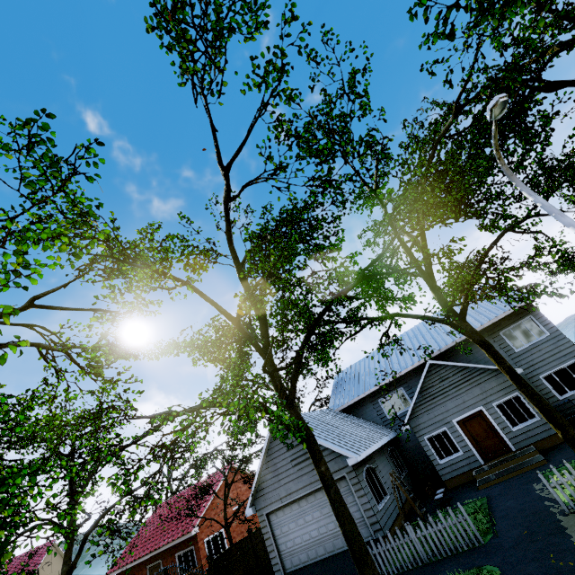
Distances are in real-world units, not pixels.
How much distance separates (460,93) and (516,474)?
51.7ft

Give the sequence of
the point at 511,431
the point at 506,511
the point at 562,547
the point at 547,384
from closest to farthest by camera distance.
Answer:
the point at 562,547
the point at 506,511
the point at 511,431
the point at 547,384

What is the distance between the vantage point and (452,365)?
16.4 m

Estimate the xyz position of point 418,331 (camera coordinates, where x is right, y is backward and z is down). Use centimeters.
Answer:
(1084, -2384, 361)

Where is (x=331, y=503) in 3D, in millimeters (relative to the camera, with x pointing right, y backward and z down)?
(1387, -8969, 6741)

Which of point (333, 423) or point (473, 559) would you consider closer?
point (473, 559)

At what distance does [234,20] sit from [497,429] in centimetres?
1965

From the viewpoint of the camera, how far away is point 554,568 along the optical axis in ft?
21.7

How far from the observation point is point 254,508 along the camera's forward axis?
15.0 meters

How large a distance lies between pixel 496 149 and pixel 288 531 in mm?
17588

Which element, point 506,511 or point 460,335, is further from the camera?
point 460,335

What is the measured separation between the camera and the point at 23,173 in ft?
15.2

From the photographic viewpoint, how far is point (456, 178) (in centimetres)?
761

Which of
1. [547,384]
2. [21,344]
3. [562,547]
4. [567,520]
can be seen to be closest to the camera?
[21,344]

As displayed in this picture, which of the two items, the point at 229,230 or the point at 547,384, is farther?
the point at 547,384

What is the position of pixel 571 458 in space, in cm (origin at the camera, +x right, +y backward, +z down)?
(1116, -1128, 672)

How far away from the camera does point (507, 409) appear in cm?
1471

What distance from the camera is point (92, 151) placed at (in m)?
4.97

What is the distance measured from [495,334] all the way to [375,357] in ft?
30.7

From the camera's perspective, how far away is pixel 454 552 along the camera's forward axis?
927 cm

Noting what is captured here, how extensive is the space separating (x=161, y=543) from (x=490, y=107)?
30935 mm

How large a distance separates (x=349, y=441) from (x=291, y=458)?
3093mm

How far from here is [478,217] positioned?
464 inches
